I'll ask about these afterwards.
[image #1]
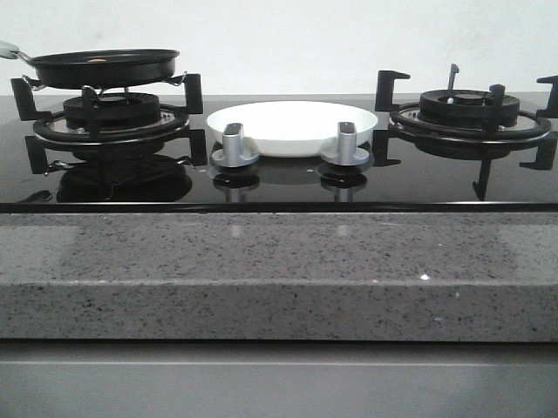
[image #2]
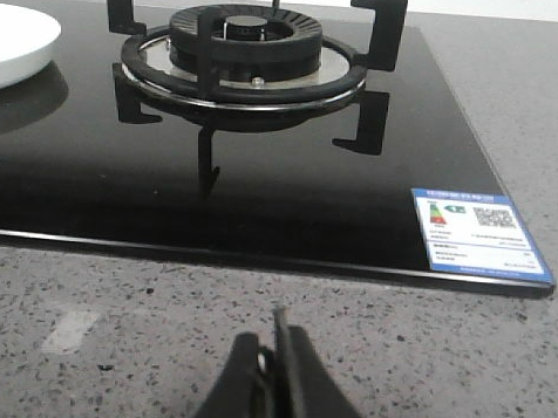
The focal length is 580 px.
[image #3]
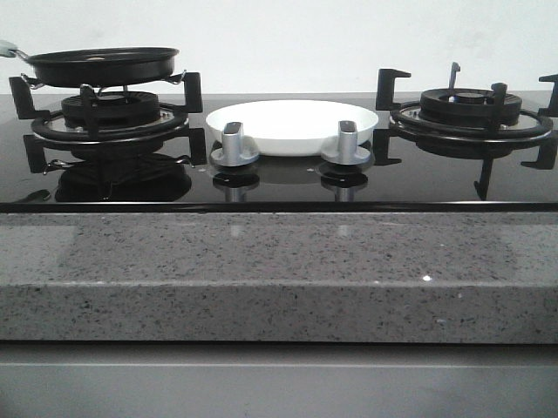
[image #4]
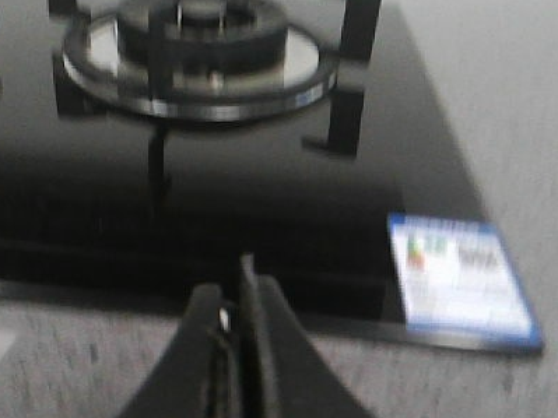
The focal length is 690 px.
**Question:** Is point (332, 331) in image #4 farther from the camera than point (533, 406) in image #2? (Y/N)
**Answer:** Y

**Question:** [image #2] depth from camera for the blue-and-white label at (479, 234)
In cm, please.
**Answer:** 25.0 centimetres

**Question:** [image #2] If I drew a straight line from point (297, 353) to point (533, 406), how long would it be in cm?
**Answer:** 11.6 centimetres

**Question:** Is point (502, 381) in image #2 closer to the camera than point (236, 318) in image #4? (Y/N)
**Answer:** N

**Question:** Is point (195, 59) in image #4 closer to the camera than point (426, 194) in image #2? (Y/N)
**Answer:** N

